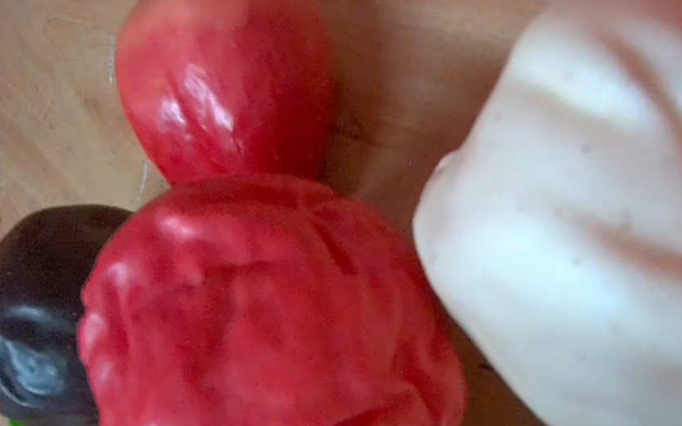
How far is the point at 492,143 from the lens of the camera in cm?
6.7

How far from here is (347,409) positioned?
85 mm

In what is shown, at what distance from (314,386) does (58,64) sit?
243 mm

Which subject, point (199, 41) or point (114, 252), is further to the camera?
point (199, 41)

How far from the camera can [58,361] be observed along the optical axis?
0.129m

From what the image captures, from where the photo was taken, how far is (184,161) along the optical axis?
14.6 centimetres

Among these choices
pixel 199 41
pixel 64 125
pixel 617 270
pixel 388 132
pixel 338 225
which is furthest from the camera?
pixel 64 125

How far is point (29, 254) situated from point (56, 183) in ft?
0.389

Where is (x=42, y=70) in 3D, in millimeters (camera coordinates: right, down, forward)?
(-144, -63, 275)

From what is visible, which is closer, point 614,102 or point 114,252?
point 614,102

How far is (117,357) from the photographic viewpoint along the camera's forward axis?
90mm

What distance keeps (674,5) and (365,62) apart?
0.366 feet

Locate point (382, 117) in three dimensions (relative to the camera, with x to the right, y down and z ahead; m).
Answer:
(0.012, -0.025, 0.160)

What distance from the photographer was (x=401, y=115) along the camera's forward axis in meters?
0.156

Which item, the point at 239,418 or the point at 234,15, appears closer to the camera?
the point at 239,418

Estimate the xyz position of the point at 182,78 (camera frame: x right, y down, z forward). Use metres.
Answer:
(-0.038, -0.030, 0.138)

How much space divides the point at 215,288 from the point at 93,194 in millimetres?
159

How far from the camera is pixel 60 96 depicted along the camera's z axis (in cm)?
26.1

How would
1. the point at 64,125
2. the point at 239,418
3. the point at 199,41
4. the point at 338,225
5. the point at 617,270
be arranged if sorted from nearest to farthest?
the point at 617,270, the point at 239,418, the point at 338,225, the point at 199,41, the point at 64,125

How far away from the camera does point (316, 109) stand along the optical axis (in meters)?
0.148

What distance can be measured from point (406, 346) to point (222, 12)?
0.284ft

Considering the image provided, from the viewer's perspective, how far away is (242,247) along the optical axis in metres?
0.093

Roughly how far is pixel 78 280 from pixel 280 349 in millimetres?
71
